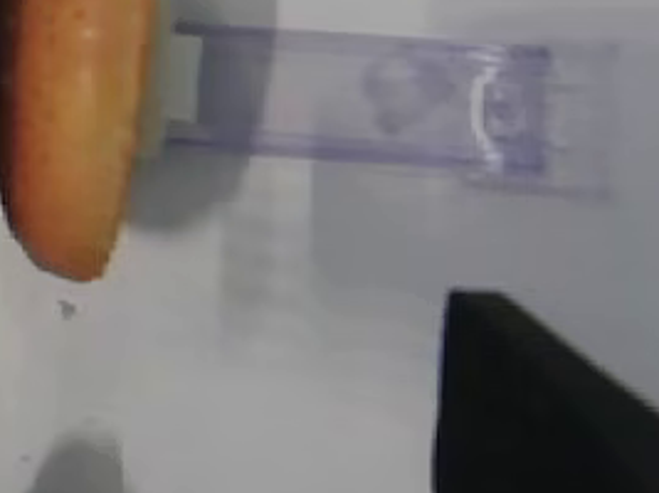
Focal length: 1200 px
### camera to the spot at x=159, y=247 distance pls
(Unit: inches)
Around 12.6 in.

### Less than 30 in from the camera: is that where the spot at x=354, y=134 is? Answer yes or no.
Yes.

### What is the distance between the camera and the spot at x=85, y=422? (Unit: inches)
12.8 in from the camera.

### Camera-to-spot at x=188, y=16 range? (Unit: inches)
Its depth is about 12.4 in.

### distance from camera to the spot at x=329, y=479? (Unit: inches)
12.9 in from the camera.

